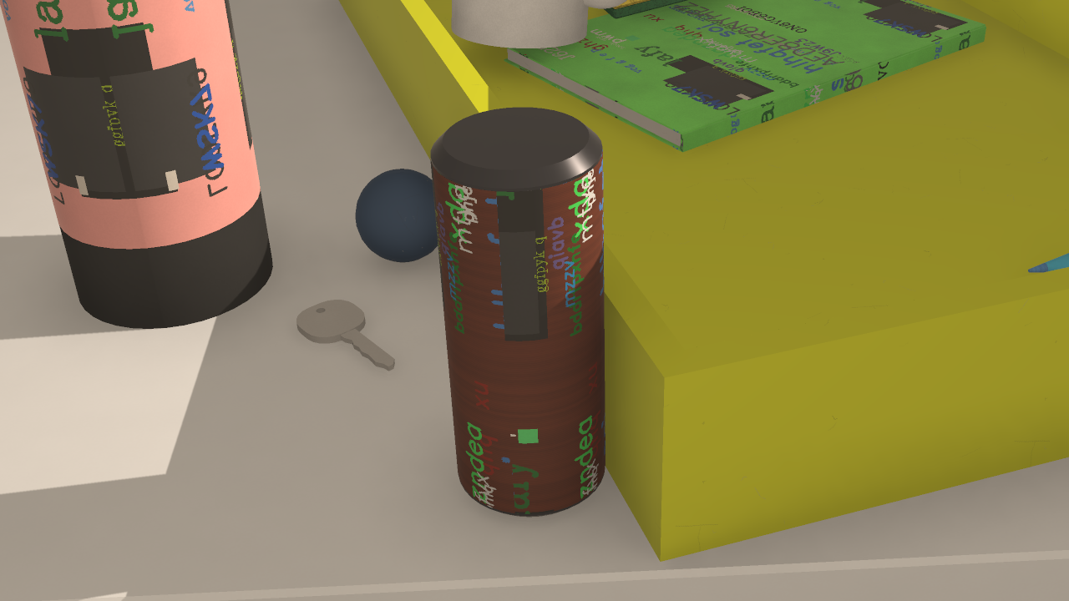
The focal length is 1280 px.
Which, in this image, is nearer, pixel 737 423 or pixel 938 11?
pixel 737 423

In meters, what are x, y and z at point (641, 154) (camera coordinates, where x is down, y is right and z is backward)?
(-0.077, 0.057, -0.676)

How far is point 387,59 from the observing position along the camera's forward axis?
2.480 ft

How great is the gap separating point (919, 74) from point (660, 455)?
1.431ft

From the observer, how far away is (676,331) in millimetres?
534

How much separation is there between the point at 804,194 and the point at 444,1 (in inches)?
14.18

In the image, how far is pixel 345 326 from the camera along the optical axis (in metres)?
0.546

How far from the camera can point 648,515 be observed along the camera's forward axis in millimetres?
427

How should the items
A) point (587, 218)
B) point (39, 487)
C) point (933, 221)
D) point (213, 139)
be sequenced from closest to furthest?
point (587, 218) → point (39, 487) → point (213, 139) → point (933, 221)

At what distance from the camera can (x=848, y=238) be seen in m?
0.594

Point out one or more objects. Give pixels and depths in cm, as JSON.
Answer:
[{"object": "book", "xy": [741, 59], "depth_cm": 75.4}, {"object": "ball", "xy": [397, 215], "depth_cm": 56.8}]

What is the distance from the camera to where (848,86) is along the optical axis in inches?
28.92

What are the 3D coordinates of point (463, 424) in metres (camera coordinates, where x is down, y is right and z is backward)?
(0.042, -0.024, -0.433)

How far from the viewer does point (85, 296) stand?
0.563m

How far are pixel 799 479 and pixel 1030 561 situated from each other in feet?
0.262

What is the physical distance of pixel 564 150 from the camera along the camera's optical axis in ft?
1.258

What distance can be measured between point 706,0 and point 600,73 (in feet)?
0.456

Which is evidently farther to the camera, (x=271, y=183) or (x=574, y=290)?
(x=271, y=183)
